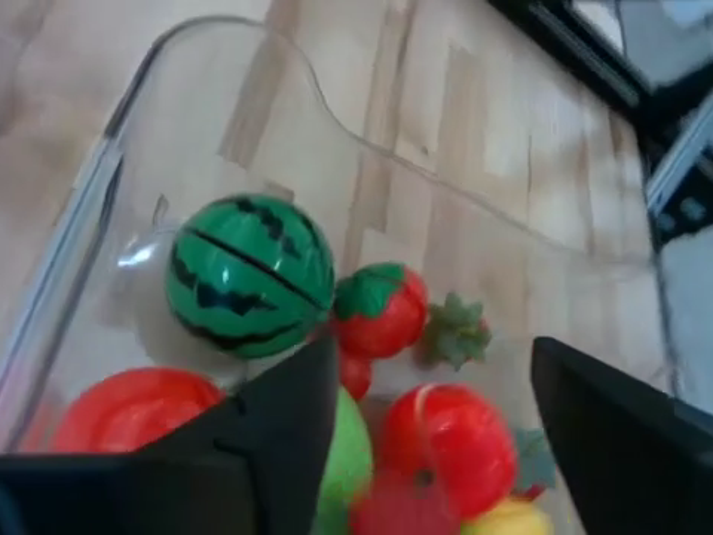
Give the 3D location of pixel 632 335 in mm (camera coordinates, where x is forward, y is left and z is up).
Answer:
(388, -233, -57)

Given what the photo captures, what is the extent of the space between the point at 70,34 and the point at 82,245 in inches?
3.81

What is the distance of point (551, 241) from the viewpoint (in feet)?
1.198

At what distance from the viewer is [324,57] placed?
296 millimetres

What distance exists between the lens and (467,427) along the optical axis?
0.195 meters

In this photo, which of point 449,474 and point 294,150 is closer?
point 449,474

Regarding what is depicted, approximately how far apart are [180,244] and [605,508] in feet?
0.474

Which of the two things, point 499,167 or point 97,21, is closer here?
point 97,21

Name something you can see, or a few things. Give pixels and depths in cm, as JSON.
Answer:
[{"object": "strawberry", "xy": [378, 311], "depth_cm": 20.8}, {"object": "striped green watermelon", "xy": [248, 275], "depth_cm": 16.2}]

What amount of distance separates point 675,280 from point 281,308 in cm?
46.1

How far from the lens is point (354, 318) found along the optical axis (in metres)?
0.209

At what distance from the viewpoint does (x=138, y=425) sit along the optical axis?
0.143 m

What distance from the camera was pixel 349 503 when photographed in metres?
0.169

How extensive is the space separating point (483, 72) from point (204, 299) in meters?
0.323

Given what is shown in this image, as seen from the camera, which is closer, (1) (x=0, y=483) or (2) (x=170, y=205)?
(1) (x=0, y=483)

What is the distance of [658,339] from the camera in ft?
1.346

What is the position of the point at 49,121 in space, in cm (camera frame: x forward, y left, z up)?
(20.1, 12.2, 5.9)

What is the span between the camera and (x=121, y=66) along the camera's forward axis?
0.737ft
